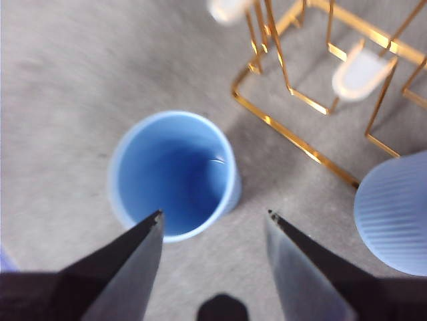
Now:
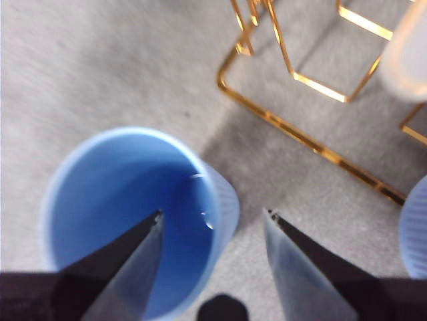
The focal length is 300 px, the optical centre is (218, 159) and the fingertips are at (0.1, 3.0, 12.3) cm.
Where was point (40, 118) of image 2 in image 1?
[86, 107]
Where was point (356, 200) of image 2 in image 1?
[330, 187]
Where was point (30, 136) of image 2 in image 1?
[76, 121]
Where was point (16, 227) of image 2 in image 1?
[57, 194]
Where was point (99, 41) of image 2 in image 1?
[141, 52]
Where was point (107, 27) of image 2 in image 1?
[148, 41]
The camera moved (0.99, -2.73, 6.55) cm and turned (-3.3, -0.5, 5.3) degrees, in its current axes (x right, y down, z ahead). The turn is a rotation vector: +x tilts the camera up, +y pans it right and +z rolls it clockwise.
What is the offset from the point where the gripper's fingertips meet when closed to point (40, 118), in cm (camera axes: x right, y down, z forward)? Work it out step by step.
In image 1: (86, 107)
Lens distortion: small
Corrected for the turn = (86, 107) rotated by (3.3, 0.5, -5.3) degrees = (83, 102)
Disparity in x = 83 - 40 = 43 px
Pixels from centre = 83 - 218 = -135 px
Depth = (focal length × move right - pixels from centre × move ahead) / disparity = (300 × 0.99 - (-135) × 6.55) / 43 = (297 - (-884.25)) / 43 = 1181.25 / 43 = 27.5 cm
Right of the camera = (x - centre x) × depth / focal length = (40 - 218) × 27.5 / 300 = -16.3 cm
Down from the camera = (y - centre y) × depth / focal length = (118 - 159) × 27.5 / 300 = -3.8 cm
Offset = (right, down, depth) - fingertips = (-16.3, -3.8, 27.5) - (0.1, 3.0, 12.3) = (-16.4, -6.8, 15.2) cm
Would closing now pinch that exact spot? no
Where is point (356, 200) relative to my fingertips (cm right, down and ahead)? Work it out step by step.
In image 1: (330, 187)
Lens distortion: small
Corrected for the turn = (330, 187) rotated by (3.3, 0.5, -5.3) degrees = (334, 159)
Disparity in y = 159 - 200 = -41 px
Pixels from centre = 159 - 159 = 0 px
Depth = (focal length × move down - pixels from centre × move ahead) / disparity = (300 × (-2.73) - 0 × 6.55) / (-41) = (-819 - 0) / (-41) = -819 / (-41) = 20.0 cm
Right of the camera = (x - centre x) × depth / focal length = (356 - 218) × 20.0 / 300 = 9.2 cm
Down from the camera = (y - centre y) × depth / focal length = (200 - 159) × 20.0 / 300 = 2.7 cm
Offset = (right, down, depth) - fingertips = (9.2, 2.7, 20.0) - (0.1, 3.0, 12.3) = (9.1, -0.3, 7.7) cm
Would closing now pinch that exact spot? no
